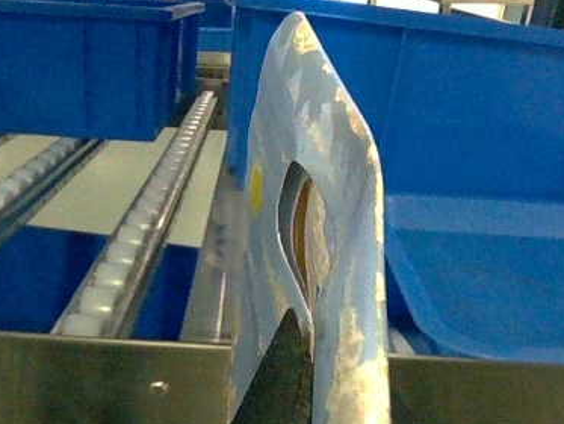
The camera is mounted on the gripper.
Query: What's the depth to the point at <271, 5>?
1. 46.3 cm
2. 30.2 cm
Result: 1.
Query: What's the depth to the point at <490, 296>?
1. 42.1 cm
2. 62.6 cm
3. 93.1 cm
4. 28.3 cm
Result: 1.
Query: What's the depth to the point at <407, 150>?
1. 33.5 cm
2. 51.0 cm
Result: 2.
Query: What's the depth to the point at <154, 233>?
1. 26.6 cm
2. 51.4 cm
3. 13.8 cm
4. 7.1 cm
Result: 2.
Query: What's the depth to the point at <192, 28>?
1. 86.3 cm
2. 169.1 cm
Result: 1.
Query: What's the depth to the point at <132, 252>?
1. 73.0 cm
2. 47.3 cm
3. 112.7 cm
4. 173.8 cm
Result: 2.
